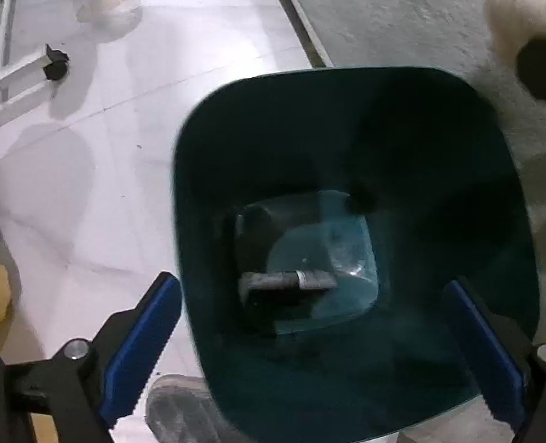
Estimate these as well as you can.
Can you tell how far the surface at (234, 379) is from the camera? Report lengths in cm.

Relative to the camera, the surface at (234, 379) sits at a depth of 20.6 cm.

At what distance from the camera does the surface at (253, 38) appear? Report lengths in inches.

The z-distance from the camera to the surface at (253, 38) is 20.1 in.

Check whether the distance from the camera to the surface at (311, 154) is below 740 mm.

Yes.

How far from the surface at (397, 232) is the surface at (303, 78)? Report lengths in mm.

The distance from the surface at (303, 78) to the surface at (397, 232) is 257 mm.

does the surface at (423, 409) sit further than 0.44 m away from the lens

No.

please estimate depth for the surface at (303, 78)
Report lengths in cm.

The depth of the surface at (303, 78) is 20.4 cm.

